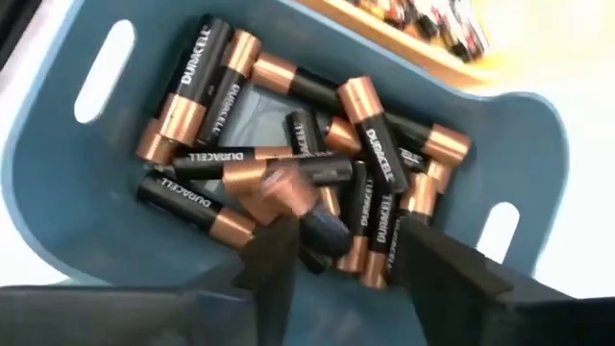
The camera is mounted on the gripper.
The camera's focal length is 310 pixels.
(1) Using depth, how far is the blue bin at pixel x=58, y=192 from the batteries at pixel x=287, y=168 (centimeters)? Round it. Spell it out.
Solution: seven centimetres
(2) Compared with the batteries at pixel x=287, y=168, is the blue bin at pixel x=58, y=192 closer to the camera? Write 1 for yes and 0 for no.
Solution: 1
(3) For this image, determine the depth of the surface at x=201, y=217. Report lengths in centimeters. Round it. Spell it out.
Solution: twelve centimetres
(4) Measure how far the surface at x=201, y=217 and the surface at x=82, y=243 are from each other. Report lengths in centimeters. Round it. Spell it out.
Solution: four centimetres
(5) What's the depth of the surface at x=275, y=136 in this frame (centimeters)? Round it. Spell it out.
Solution: fourteen centimetres
